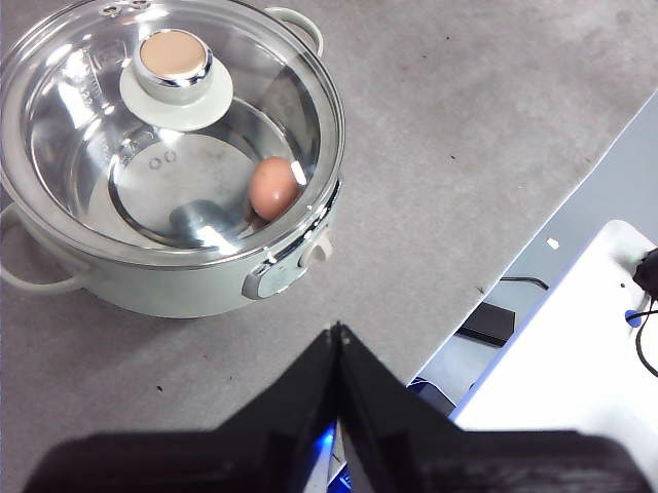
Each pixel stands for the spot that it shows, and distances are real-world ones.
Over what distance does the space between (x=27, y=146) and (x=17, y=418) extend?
0.701 ft

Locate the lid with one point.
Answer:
(123, 175)

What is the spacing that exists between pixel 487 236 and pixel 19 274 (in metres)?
0.459

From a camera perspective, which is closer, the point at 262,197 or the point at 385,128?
the point at 262,197

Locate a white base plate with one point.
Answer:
[576,349]

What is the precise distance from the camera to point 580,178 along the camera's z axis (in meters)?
0.577

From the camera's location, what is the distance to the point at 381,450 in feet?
0.234

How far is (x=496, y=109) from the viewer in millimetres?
595

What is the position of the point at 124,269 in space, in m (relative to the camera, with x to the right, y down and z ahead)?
(-0.132, 0.014, 0.293)

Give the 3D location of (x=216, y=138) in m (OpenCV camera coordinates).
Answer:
(-0.116, -0.106, 0.453)

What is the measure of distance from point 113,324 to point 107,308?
15mm

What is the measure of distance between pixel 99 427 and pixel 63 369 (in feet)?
0.190

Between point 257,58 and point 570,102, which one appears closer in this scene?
point 257,58

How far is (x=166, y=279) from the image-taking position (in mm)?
306

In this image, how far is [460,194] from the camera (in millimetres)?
533

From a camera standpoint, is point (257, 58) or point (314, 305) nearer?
point (257, 58)

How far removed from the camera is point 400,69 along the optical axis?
59.0 centimetres

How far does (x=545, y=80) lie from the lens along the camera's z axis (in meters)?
0.633

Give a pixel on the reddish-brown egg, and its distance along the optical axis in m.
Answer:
(272,187), 0.384 m

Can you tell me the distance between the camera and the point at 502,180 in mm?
553
